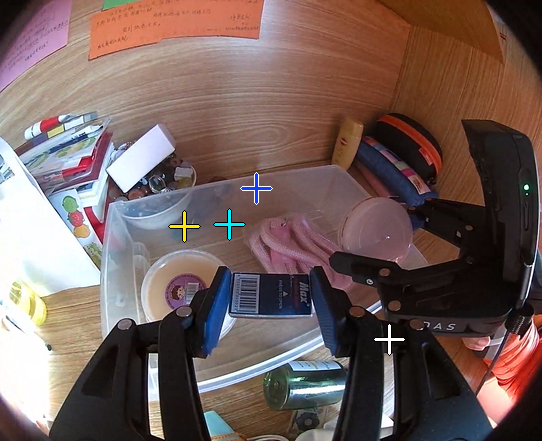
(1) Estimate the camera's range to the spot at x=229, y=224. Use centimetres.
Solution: 23.5
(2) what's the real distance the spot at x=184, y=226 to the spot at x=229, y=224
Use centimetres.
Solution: 5.1
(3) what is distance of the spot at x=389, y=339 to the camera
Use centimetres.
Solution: 5.9
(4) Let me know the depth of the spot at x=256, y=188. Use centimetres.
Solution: 21.1
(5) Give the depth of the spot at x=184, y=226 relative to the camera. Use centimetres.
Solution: 21.7
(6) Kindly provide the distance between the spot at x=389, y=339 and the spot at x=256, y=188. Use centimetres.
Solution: 18.0
